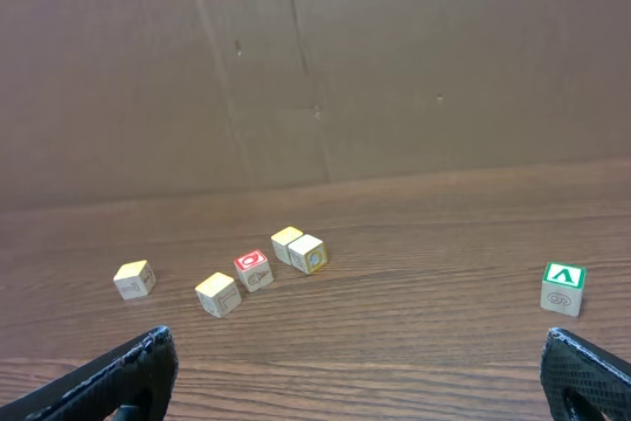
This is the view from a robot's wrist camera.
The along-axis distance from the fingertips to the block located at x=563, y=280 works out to 188 millimeters.
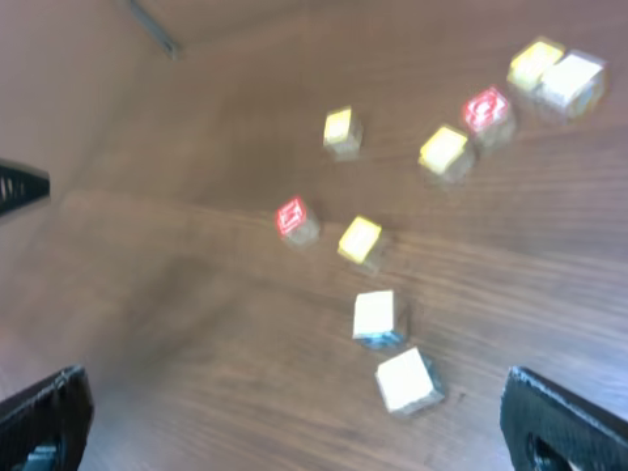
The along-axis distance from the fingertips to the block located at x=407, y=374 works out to 144 millimeters.
